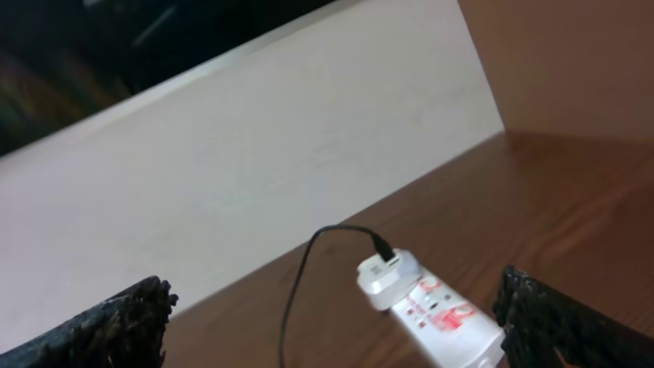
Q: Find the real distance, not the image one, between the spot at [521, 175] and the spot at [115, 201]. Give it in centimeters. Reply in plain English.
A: Close to 67.5 cm.
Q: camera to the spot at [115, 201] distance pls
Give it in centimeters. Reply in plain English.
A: 55.9 cm from the camera.
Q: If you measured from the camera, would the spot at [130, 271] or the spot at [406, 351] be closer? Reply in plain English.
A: The spot at [406, 351].
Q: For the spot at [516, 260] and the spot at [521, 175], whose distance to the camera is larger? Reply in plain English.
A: Probably the spot at [521, 175].
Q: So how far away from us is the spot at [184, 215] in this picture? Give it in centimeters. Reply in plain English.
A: The spot at [184, 215] sits about 59.1 cm away.
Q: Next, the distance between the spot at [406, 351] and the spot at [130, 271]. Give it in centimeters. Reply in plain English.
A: My estimate is 49.4 cm.
